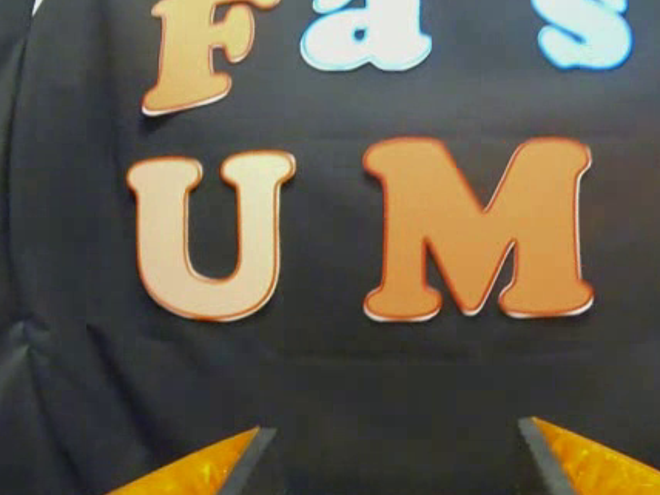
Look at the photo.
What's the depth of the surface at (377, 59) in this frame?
75.4 centimeters.

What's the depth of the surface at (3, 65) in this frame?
82.0 centimeters.

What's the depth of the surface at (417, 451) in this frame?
73.2 centimeters.

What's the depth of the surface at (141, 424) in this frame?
85.9 centimeters.

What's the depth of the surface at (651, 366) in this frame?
63.6 centimeters.

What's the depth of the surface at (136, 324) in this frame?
84.3 centimeters.

